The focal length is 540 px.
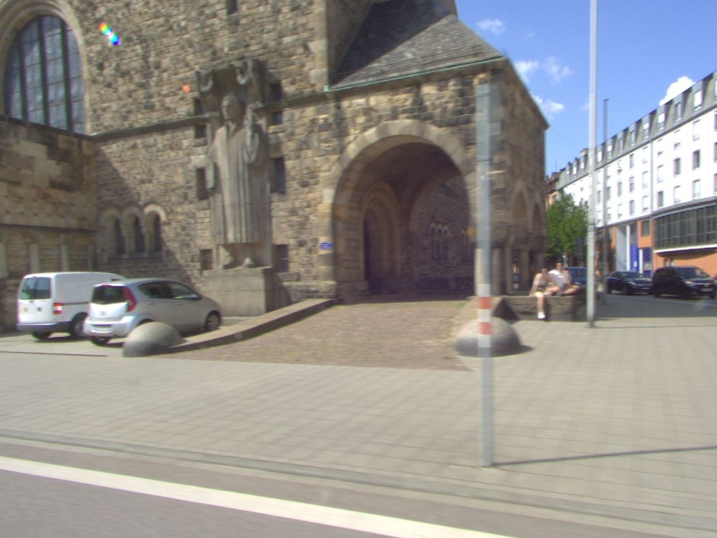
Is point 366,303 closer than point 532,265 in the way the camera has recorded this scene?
Yes

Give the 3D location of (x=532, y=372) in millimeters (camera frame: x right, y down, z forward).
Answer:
(2646, 1517, 8006)

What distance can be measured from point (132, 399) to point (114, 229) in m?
15.8

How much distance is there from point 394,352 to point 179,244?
11995mm

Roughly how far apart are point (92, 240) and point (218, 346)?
11767 millimetres

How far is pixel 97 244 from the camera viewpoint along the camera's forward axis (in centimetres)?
2187

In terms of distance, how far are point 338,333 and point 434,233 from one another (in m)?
18.0

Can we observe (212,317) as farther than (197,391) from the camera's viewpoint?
Yes

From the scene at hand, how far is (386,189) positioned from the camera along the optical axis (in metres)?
20.5

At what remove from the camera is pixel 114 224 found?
21956 millimetres

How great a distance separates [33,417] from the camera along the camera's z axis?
7044 mm

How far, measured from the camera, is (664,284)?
28.2 metres

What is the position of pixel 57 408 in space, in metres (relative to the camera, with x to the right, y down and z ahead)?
(-3.97, 1.78, 7.49)

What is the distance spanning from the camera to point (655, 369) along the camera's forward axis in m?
7.78

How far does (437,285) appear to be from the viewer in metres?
29.6

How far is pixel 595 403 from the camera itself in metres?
6.14

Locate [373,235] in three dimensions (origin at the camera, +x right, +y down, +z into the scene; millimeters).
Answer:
(636, -1264, 21281)

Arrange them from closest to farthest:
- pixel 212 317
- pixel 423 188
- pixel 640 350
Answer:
pixel 640 350
pixel 212 317
pixel 423 188

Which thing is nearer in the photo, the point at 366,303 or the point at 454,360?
the point at 454,360

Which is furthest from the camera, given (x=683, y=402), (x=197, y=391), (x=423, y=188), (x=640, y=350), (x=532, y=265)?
(x=423, y=188)

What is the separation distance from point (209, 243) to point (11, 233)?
20.6ft

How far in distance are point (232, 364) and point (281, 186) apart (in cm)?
937

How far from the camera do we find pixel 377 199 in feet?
67.0
